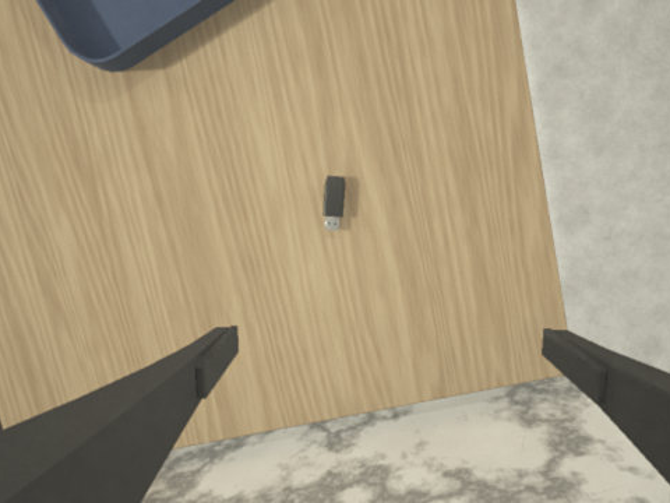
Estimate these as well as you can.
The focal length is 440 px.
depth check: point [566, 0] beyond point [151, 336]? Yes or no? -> Yes
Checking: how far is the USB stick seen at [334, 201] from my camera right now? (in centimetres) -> Estimated at 38.0cm.
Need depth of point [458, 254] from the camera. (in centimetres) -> Maybe 39.0cm.
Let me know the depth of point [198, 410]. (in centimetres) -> That's 41.8cm.
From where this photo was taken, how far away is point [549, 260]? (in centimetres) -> 38.7cm, roughly.
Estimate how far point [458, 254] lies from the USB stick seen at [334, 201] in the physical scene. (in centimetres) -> I'd say 12.1cm.
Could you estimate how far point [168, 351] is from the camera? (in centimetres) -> About 41.3cm from the camera.
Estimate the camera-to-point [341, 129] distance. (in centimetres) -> Depth: 38.2cm.
